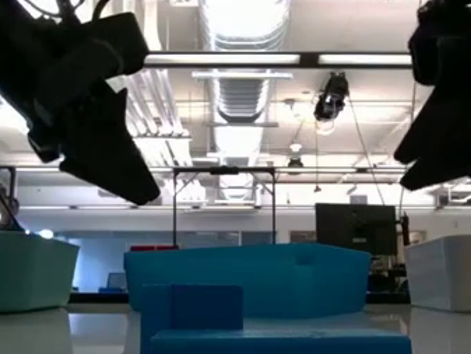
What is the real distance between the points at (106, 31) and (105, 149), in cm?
8.9
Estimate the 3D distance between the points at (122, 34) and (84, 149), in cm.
9.6
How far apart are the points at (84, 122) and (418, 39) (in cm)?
24.9
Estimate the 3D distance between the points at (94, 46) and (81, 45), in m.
0.007
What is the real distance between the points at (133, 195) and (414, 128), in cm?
22.1
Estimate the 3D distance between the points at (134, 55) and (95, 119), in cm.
8.5
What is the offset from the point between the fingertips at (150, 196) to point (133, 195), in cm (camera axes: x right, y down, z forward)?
-1.7, -0.2, 1.5
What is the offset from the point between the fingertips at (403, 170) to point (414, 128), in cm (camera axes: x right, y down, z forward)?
0.3, -2.5, -1.1
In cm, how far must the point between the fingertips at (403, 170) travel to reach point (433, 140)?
2.8
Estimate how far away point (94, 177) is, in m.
0.374
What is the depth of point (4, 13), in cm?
30.7
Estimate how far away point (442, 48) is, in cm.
28.9
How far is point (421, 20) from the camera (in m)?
0.338
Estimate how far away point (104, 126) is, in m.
0.322
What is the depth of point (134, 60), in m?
0.369
